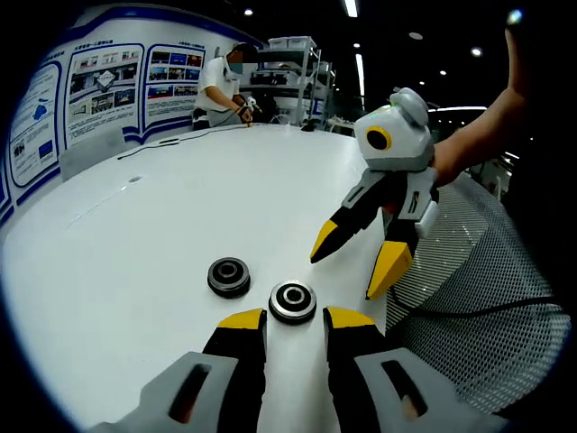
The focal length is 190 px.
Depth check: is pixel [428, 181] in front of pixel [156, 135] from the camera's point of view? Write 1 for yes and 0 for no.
1
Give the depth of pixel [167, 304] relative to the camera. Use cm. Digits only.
15.0
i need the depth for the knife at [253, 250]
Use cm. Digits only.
not in frame
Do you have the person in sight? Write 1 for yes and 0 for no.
1
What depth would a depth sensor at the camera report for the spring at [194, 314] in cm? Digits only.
no spring visible
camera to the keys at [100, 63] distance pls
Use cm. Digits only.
not visible
